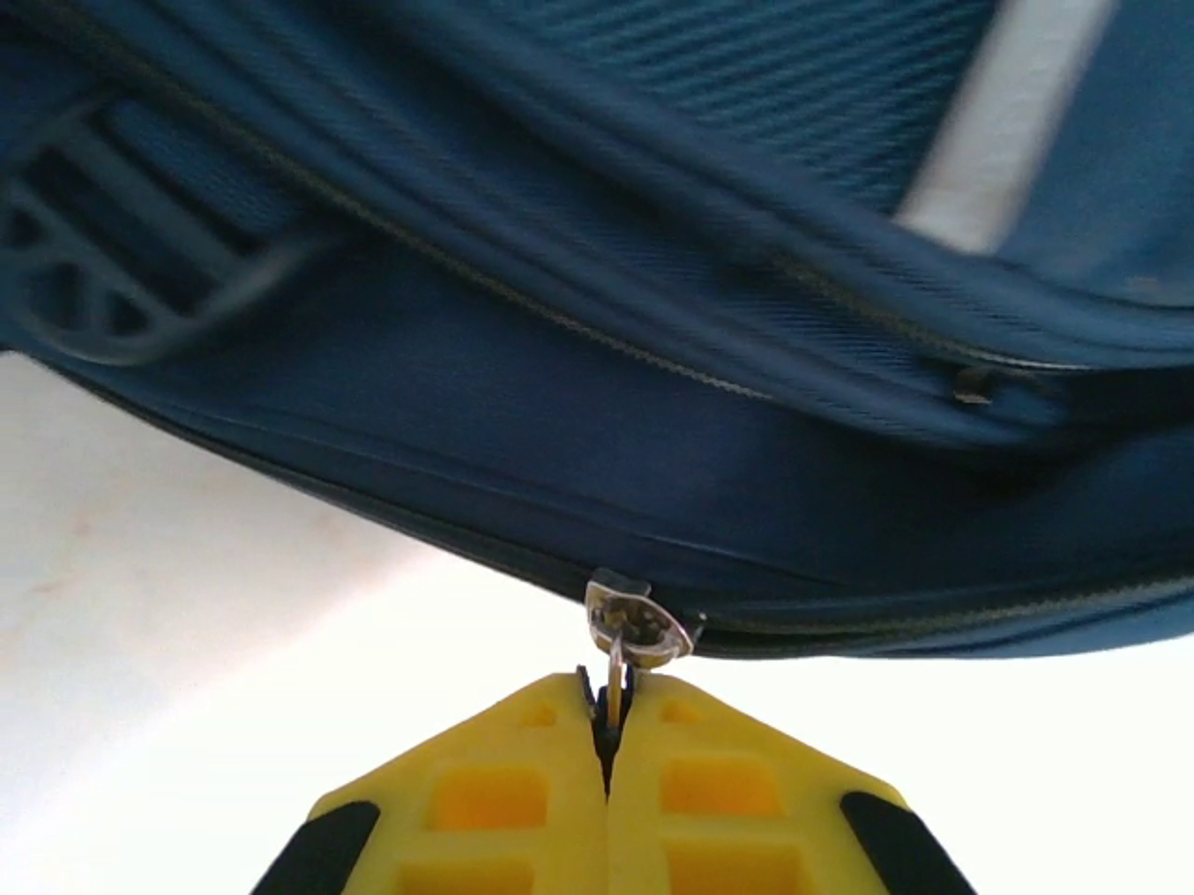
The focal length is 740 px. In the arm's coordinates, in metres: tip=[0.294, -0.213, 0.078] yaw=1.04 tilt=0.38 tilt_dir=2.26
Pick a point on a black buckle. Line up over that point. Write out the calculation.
Black buckle: pixel (131, 275)
Where the gripper would land: (574, 582)
Gap right in the image: about -0.057 m
Gap up in the image: about 0.057 m
Image right, in the arm's axes = (cos(yaw), sin(yaw)) = (cos(1.04), sin(1.04)) = (0.506, 0.862)
Image up, in the arm's axes = (-sin(yaw), cos(yaw)) = (-0.862, 0.506)
Move = gap right * image right + gap up * image up = -0.057 * (0.506, 0.862) + 0.057 * (-0.862, 0.506) = (-0.078, -0.020) m
Target = tip + move = (0.294, -0.213) + (-0.078, -0.020) = (0.216, -0.233) m
Distance to move = sqrt((-0.078)^2 + (-0.020)^2) = 0.081 m
Lined up already (within 0.02 m)? 0.081 >= 0.02, so no
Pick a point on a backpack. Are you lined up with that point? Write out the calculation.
Backpack: pixel (403, 325)
Where the gripper would land: (574, 582)
Gap right in the image: about -0.025 m
Gap up in the image: about 0.050 m
Image right, in the arm's axes = (cos(yaw), sin(yaw)) = (cos(1.04), sin(1.04)) = (0.506, 0.862)
Image up, in the arm's axes = (-sin(yaw), cos(yaw)) = (-0.862, 0.506)
Move = gap right * image right + gap up * image up = -0.025 * (0.506, 0.862) + 0.050 * (-0.862, 0.506) = (-0.056, 0.004) m
Target = tip + move = (0.294, -0.213) + (-0.056, 0.004) = (0.238, -0.209) m
Distance to move = sqrt((-0.056)^2 + 0.004^2) = 0.056 m
Lined up (within 0.02 m)? 0.056 >= 0.02, so no
